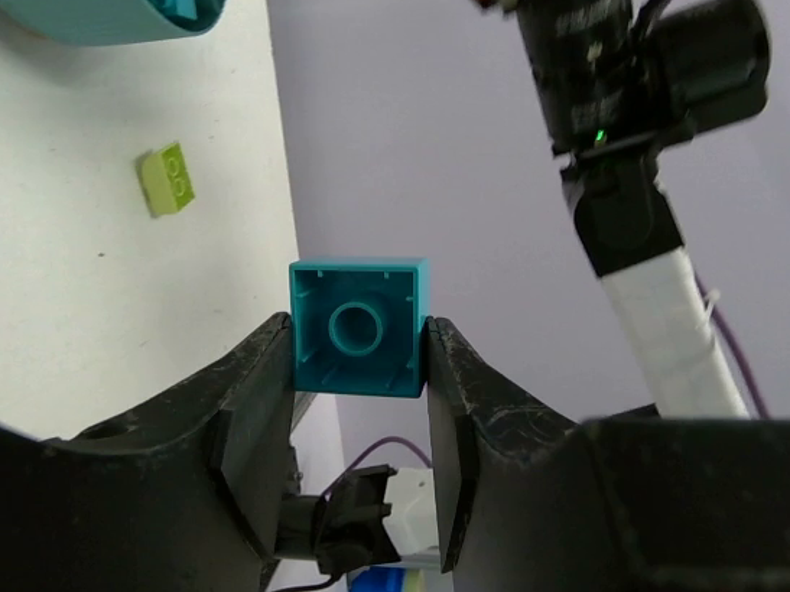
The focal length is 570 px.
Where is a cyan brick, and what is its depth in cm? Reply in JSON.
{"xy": [357, 328], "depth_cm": 14.3}
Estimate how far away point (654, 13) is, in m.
0.326
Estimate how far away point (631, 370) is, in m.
0.763
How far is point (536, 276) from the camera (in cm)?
75.9
